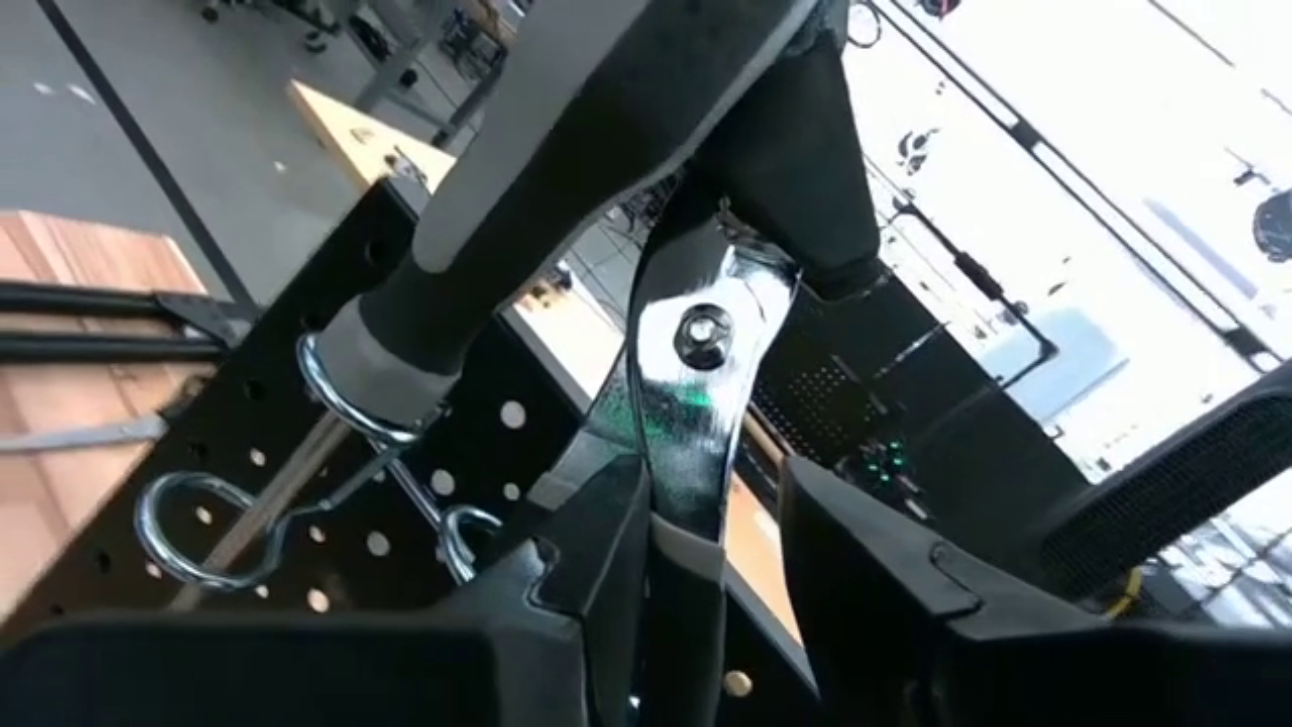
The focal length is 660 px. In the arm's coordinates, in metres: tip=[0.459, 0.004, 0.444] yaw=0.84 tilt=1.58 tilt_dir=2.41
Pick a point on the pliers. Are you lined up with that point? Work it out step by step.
Pliers: at (687, 404)
Spot straight below the gripper: (702, 488)
Error right in the image ≈ -0.008 m
Error up in the image ≈ 0.010 m
Image right, in the arm's axes = (cos(yaw), sin(yaw)) = (cos(0.84), sin(0.84)) = (0.667, 0.745)
Image up, in the arm's axes = (-sin(yaw), cos(yaw)) = (-0.745, 0.667)
Move = error right × image right + error up × image up = -0.008 × (0.667, 0.745) + 0.010 × (-0.745, 0.667) = (-0.013, 0.001) m
Goal = tip + move = (0.459, 0.004) + (-0.013, 0.001) = (0.446, 0.005) m
Length of the move = √((-0.013)² + 0.001²) = 0.013 m
Lined up (within 0.02 m)? 0.013 < 0.02, so yes
